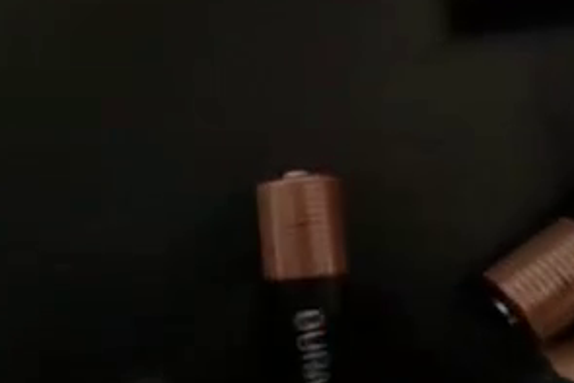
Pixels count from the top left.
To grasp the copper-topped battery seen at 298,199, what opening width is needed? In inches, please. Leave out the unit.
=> 0.5
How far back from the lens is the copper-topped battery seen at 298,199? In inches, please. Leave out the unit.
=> 3.9
